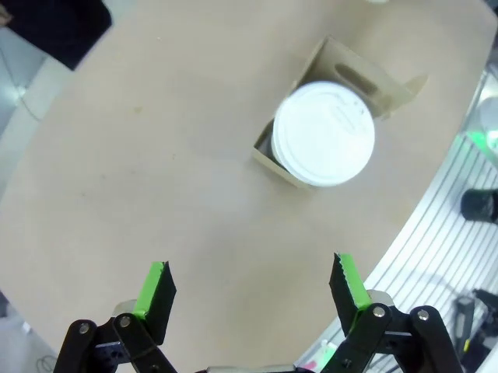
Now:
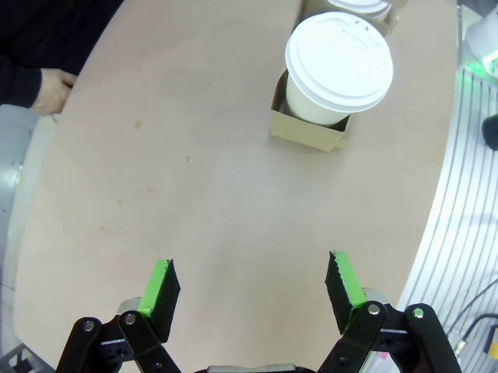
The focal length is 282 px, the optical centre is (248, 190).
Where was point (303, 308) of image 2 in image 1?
[237, 316]
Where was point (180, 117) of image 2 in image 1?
[175, 116]
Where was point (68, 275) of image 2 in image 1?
[41, 228]
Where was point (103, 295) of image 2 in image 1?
[68, 255]
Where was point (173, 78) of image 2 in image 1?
[179, 75]
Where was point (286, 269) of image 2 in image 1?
[232, 279]
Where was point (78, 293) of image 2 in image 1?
[47, 247]
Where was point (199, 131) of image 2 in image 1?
[189, 135]
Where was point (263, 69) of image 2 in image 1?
[266, 92]
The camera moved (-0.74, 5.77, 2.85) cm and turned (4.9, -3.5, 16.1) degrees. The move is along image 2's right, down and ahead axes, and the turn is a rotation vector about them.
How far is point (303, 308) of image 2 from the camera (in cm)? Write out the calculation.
Same point in image 1: (237, 316)
Lens distortion: too large to triangulate
Depth by eye ~ 34.7 cm
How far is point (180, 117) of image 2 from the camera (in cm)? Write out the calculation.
Same point in image 1: (175, 116)
Lens distortion: small
Corrected for the turn = (175, 116) rotated by (-4.9, 3.5, -16.1) degrees = (180, 162)
Shift in y = 162 - 117 = 45 px
Pixels from centre = 162 - 190 = -28 px
Depth = (focal length * move down - pixels from centre * move ahead) / shift = (282 * 5.77 - (-28) * 2.85) / 45 = (1627.14 - (-79.8)) / 45 = 1706.94 / 45 = 37.9 cm
